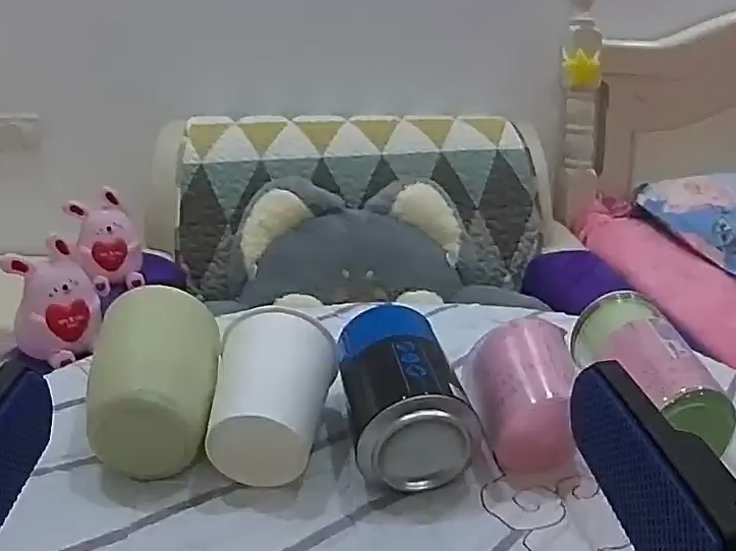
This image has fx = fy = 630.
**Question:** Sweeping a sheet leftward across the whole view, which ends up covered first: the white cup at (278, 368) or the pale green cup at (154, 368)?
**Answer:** the white cup

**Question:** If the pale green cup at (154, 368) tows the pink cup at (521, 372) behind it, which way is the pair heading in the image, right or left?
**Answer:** left

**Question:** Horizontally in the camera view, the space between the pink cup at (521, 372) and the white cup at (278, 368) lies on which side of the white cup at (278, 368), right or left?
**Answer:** right

